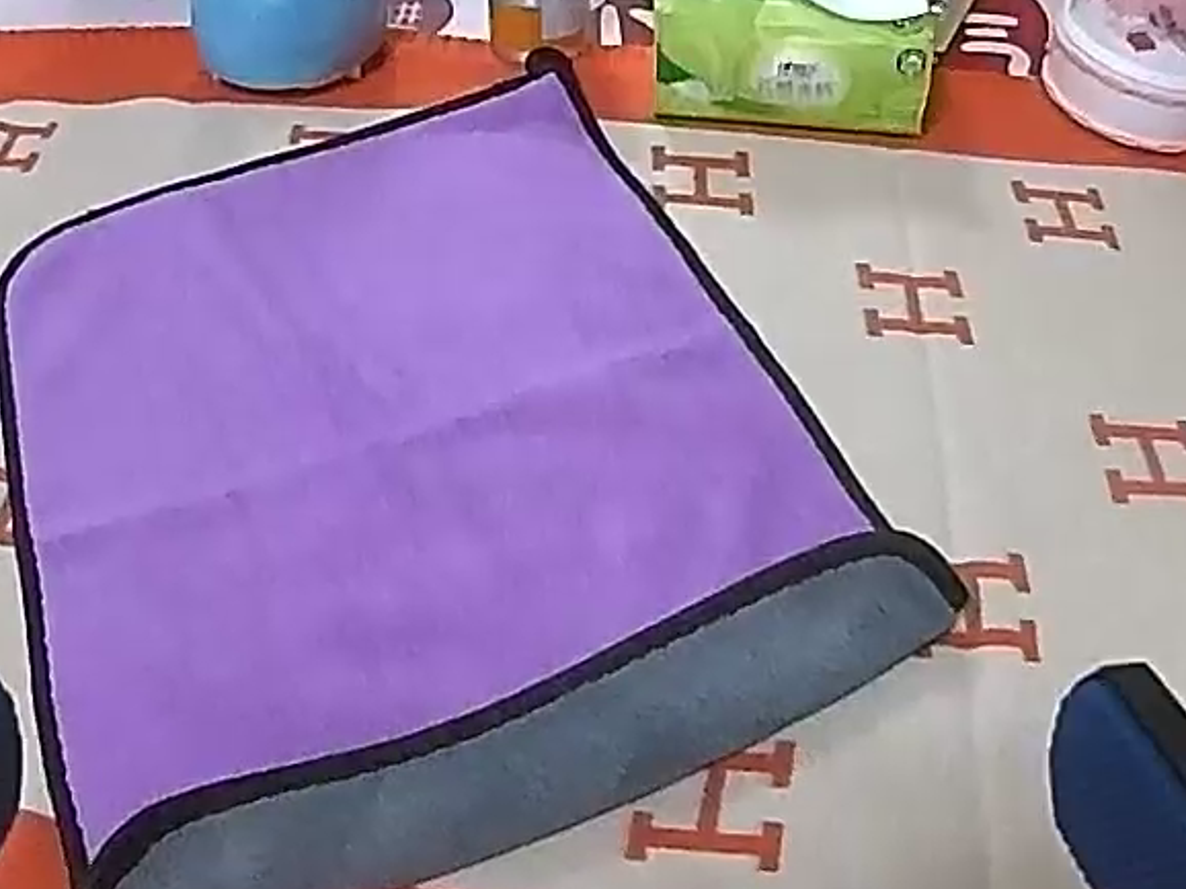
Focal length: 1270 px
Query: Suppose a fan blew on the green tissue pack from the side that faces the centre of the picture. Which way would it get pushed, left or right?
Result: right
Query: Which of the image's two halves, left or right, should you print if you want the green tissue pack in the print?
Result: right
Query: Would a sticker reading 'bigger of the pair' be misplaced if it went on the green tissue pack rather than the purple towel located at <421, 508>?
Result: yes
